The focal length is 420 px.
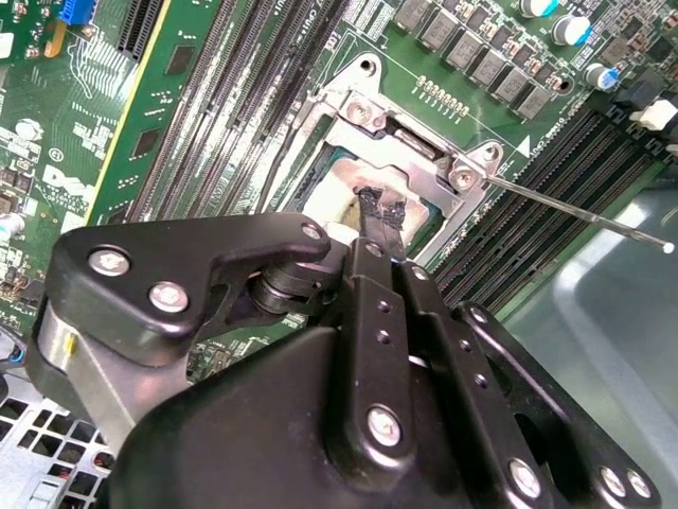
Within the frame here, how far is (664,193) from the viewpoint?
161 millimetres

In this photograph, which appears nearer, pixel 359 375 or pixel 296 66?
pixel 359 375

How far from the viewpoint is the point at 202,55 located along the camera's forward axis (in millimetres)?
136

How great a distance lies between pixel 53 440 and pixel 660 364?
29.0 cm

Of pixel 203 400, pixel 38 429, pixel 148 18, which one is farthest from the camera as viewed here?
pixel 38 429

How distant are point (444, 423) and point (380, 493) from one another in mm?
24

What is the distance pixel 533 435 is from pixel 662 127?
4.25 inches

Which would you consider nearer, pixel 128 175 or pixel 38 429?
pixel 128 175

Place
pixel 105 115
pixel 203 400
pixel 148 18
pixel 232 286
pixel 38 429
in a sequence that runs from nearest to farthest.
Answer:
1. pixel 203 400
2. pixel 232 286
3. pixel 148 18
4. pixel 105 115
5. pixel 38 429

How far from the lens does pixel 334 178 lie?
0.15m

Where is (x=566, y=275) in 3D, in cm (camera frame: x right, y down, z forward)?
(10.0, 1.0, 18.3)

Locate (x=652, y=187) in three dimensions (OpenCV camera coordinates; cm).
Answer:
(12.5, -2.6, 16.5)

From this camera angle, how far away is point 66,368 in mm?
73

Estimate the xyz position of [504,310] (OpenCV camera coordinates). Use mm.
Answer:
(78, 27, 195)

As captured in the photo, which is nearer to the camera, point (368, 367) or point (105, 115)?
point (368, 367)

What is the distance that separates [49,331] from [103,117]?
10.5 centimetres

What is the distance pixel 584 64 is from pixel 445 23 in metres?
0.05

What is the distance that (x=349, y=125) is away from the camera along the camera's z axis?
0.14 meters

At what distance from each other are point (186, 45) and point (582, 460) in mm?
143

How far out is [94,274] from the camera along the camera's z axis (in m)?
0.07

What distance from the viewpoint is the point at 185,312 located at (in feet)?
0.23

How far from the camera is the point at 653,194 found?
0.17 meters

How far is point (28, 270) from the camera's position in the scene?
0.606 feet
